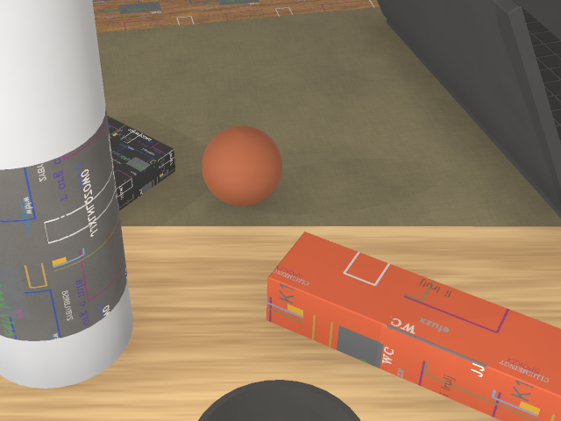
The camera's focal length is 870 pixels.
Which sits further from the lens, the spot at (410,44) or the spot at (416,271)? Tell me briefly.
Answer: Probably the spot at (410,44).
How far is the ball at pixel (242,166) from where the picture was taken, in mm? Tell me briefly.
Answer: About 575 millimetres from the camera.
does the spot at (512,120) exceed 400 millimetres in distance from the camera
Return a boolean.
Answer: true
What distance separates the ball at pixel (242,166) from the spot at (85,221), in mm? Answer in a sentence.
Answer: That's roughly 167 millimetres.
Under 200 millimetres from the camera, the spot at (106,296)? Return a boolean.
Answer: false
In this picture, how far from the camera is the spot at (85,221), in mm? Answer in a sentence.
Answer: I'd say 428 millimetres.
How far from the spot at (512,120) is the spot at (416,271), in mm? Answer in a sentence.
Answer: I get 122 millimetres.
